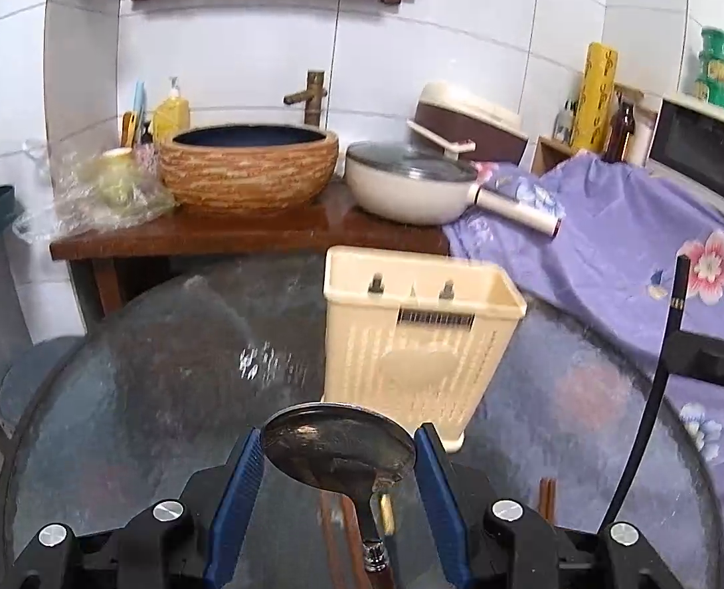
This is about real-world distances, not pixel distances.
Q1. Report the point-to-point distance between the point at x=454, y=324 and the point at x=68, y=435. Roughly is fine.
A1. 0.35 m.

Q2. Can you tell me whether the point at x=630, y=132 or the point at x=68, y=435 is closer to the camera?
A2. The point at x=68, y=435.

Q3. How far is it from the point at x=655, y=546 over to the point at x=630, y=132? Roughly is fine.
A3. 1.03 m.

